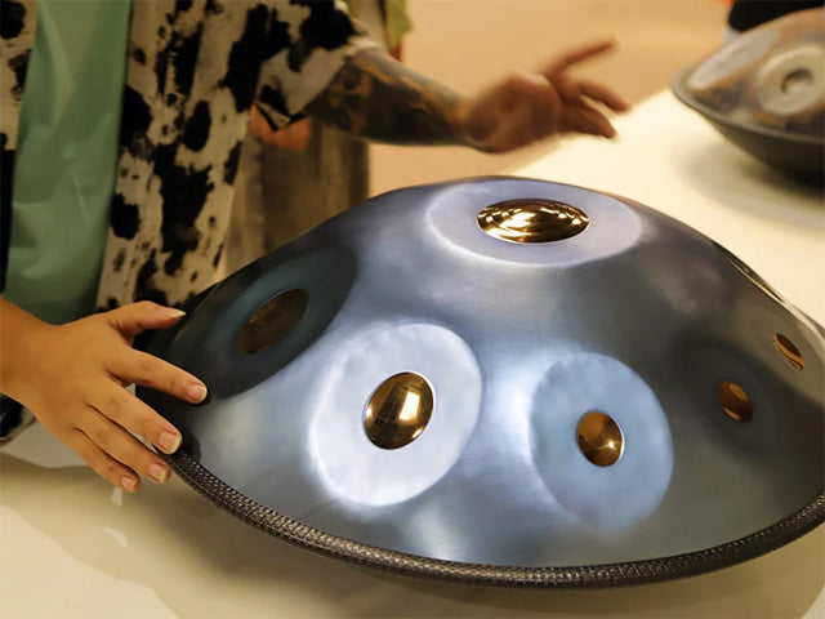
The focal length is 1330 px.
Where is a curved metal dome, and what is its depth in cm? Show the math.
Position in the image: (505, 390)
Edge pixels: (139, 390), (820, 410)
Apparent size = sqrt((820 - 139)^2 + (410 - 390)^2) = 681 px
Real size ≈ 50.6 cm
Distance from the camera = focal length * real size / apparent size = 1330 * 50.6 / 681 = 98.8 cm
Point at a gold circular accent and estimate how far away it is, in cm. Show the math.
Position in the image: (531, 221)
Edge pixels: (476, 218), (589, 221)
Apparent size = sqrt((589 - 476)^2 + (221 - 218)^2) = 113 px
Real size ≈ 9.1 cm
Distance from the camera = focal length * real size / apparent size = 1330 * 9.1 / 113 = 107.1 cm
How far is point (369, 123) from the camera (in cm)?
145.6
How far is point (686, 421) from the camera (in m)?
0.98
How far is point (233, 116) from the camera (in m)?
1.43
